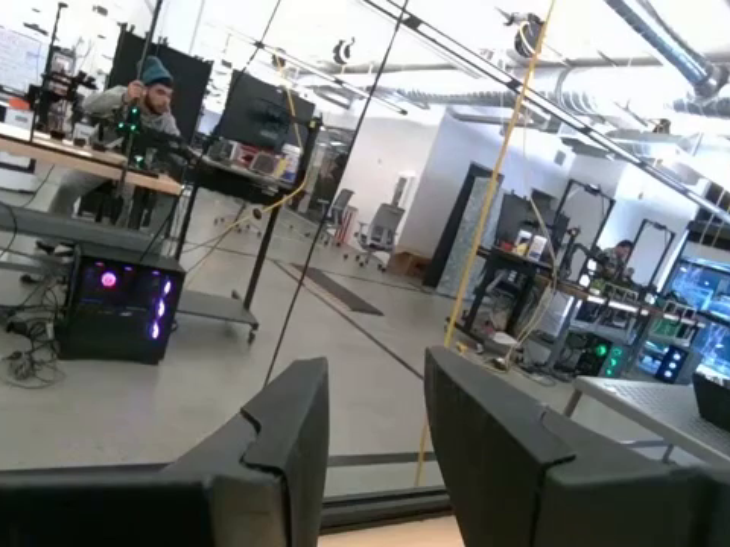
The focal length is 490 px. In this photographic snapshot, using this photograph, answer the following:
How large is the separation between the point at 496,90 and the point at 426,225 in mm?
1597

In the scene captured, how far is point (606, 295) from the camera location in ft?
14.99

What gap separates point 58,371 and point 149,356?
15.92 inches

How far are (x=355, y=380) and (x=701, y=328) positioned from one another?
3.71 meters

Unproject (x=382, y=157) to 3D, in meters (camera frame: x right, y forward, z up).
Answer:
(0.188, 5.717, 1.338)

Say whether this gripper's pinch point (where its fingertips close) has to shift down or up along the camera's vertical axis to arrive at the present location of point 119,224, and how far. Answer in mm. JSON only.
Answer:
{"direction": "up", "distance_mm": 273}

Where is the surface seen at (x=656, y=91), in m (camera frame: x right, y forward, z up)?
(2.464, 4.372, 1.545)

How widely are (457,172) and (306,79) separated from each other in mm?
2003

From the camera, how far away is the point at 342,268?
563.1 centimetres

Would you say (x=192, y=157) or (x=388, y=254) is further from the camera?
(x=388, y=254)

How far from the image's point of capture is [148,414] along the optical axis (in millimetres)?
1892

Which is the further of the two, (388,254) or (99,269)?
(388,254)

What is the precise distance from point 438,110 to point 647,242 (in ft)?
8.45

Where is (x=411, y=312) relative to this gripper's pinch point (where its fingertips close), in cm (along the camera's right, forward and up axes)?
(44.7, 484.8, -36.7)

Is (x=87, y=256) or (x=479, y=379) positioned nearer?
(x=479, y=379)

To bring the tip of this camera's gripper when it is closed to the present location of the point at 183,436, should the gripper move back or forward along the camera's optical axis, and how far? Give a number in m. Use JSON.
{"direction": "forward", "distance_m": 1.719}

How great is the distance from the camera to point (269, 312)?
11.695ft

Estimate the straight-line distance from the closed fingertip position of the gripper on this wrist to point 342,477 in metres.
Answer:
1.97

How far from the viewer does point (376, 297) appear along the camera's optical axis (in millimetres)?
5096

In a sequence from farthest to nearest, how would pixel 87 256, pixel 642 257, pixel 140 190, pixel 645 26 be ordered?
pixel 642 257
pixel 645 26
pixel 140 190
pixel 87 256

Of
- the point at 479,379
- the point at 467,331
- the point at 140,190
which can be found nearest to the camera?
the point at 479,379

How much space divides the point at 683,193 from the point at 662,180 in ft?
0.86

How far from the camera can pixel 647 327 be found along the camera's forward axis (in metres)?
4.68

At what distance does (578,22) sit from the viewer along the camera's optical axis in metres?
4.21

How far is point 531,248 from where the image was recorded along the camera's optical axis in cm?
424.5

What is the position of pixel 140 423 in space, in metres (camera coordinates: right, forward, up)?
(-0.865, 1.822, -0.577)

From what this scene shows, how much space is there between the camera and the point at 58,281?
2.32 metres
